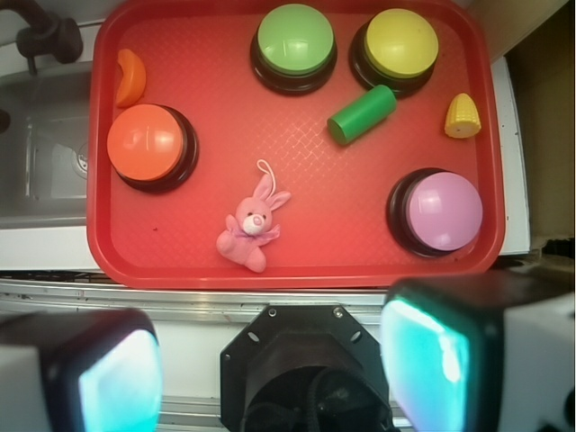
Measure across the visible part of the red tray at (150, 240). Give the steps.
Physical span ≈ 40.9 cm
Opposite edges: (90, 144), (499, 144)
Span in the image = 499 - 90 = 409 px
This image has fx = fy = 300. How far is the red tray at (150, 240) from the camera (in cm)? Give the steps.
Distance from the camera = focal length · physical span / span in the image = 300 · 40.9 / 409 = 30.0 cm
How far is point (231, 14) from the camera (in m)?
0.301
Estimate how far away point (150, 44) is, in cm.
29.6
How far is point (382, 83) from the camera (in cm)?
28.6
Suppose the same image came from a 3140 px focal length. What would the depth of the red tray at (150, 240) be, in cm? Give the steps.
Distance from the camera = focal length · physical span / span in the image = 3140 · 40.9 / 409 = 314.0 cm
